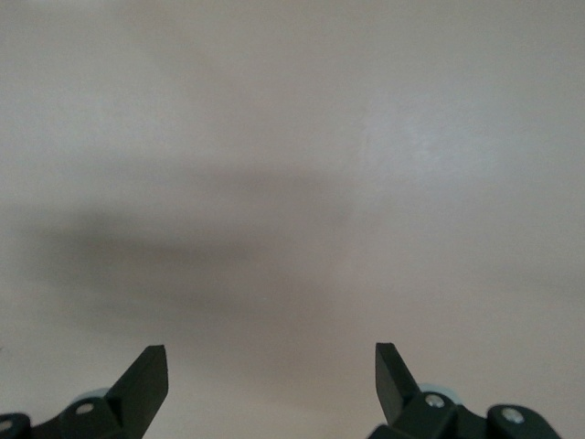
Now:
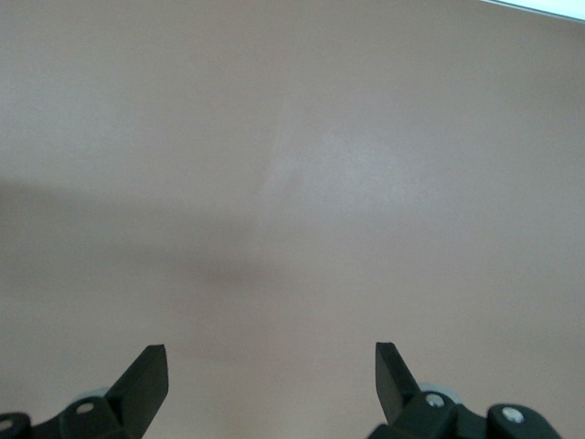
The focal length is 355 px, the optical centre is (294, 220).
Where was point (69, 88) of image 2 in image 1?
[133, 135]
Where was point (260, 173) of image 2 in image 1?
[343, 205]
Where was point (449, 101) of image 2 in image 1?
[569, 97]
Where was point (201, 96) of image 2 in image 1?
[271, 127]
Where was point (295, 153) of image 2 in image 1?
[381, 179]
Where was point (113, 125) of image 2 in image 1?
[182, 169]
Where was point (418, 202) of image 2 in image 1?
[531, 222]
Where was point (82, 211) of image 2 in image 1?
[161, 260]
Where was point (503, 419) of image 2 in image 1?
on the gripper
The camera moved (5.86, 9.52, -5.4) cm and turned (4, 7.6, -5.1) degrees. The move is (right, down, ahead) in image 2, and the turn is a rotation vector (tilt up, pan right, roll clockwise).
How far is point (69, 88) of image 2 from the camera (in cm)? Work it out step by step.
Match in image 1: (133, 135)
Lens distortion: small
Without the rotation = (133, 135) rotated by (-4, -7.6, 5.1) degrees = (83, 139)
Parallax in y = 139 − 88 = 51 px
Pixels from centre = 139 − 220 = -81 px
Depth = (focal length × move down − pixels from centre × move ahead) ÷ parallax = (355 × 9.52 − (-81) × (-5.4)) ÷ 51 = (3379.6 − 437.4) ÷ 51 = 2942.2 ÷ 51 = 57.7 cm
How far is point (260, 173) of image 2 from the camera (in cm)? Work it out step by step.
Match in image 1: (343, 205)
Lens distortion: small
Without the rotation = (343, 205) rotated by (-4, -7.6, 5.1) degrees = (296, 232)
Parallax in y = 232 − 173 = 59 px
Pixels from centre = 232 − 220 = 12 px
Depth = (focal length × move down − pixels from centre × move ahead) ÷ parallax = (355 × 9.52 − 12 × (-5.4)) ÷ 59 = (3379.6 − (-64.8)) ÷ 59 = 3444.4 ÷ 59 = 58.4 cm
